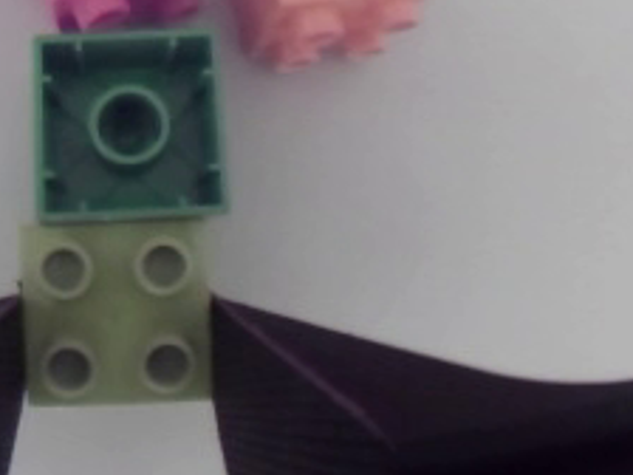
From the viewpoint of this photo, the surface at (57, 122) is 10.1 centimetres away.
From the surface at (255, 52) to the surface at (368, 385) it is 8.5 centimetres.
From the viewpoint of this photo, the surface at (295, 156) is 13.1 centimetres away.
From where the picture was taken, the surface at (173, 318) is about 10.1 centimetres away.
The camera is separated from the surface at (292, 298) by 13.0 centimetres.
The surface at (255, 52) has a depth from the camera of 12.5 centimetres.
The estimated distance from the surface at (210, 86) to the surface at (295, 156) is 3.0 centimetres.
